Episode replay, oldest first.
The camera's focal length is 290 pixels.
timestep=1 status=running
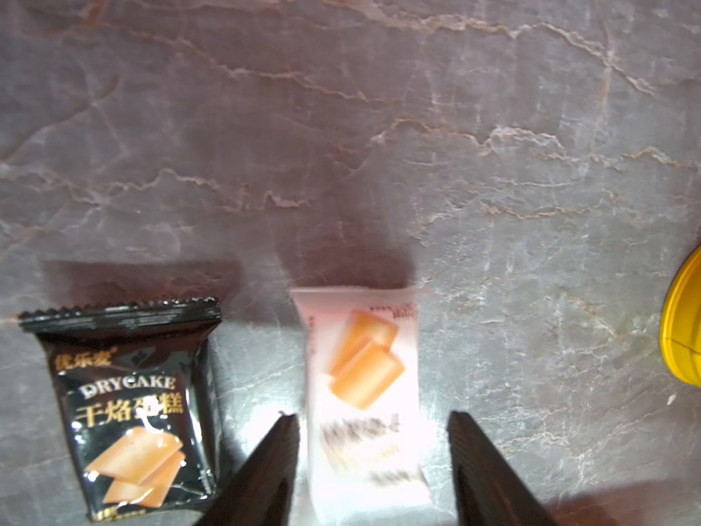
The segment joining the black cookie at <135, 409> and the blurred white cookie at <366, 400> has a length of 7.9 centimeters.
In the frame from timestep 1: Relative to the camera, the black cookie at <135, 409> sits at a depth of 10.6 centimeters.
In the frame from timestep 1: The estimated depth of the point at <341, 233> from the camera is 12.0 centimeters.
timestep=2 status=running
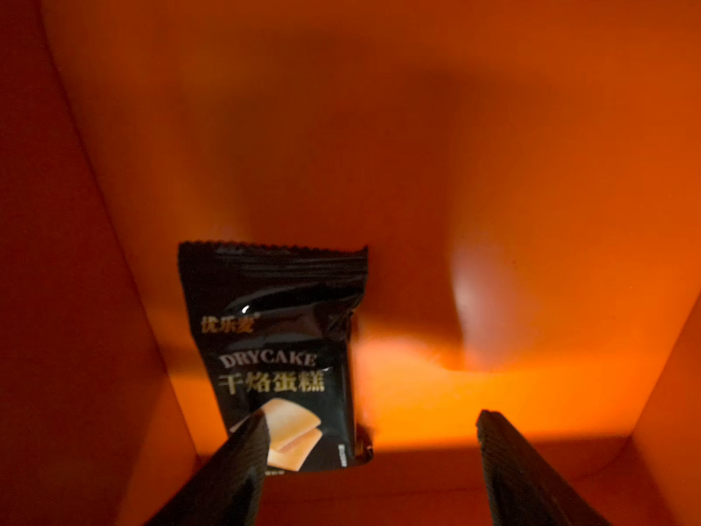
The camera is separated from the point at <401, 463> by 12.8 centimeters.
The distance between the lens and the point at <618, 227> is 8.4 centimeters.
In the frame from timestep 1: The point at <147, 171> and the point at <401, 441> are 13.4 centimeters apart.
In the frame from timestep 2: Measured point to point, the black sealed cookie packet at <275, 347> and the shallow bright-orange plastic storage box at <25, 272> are 5.2 centimeters apart.
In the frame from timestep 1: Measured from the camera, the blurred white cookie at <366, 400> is 11.7 centimeters away.
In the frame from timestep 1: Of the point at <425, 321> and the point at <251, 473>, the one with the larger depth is the point at <425, 321>.
